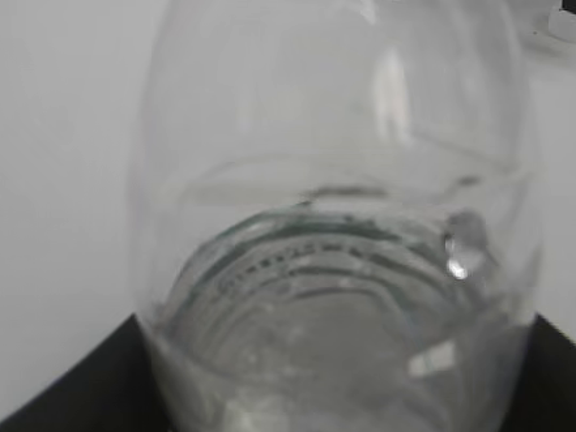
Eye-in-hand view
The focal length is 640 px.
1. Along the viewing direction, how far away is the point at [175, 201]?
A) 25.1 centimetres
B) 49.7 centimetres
A) 25.1 centimetres
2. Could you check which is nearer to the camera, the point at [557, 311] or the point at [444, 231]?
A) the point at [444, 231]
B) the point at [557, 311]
B) the point at [557, 311]
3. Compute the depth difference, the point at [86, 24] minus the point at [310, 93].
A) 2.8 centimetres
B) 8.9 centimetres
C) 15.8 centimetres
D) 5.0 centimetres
D) 5.0 centimetres
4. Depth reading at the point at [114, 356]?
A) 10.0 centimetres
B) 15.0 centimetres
A) 10.0 centimetres
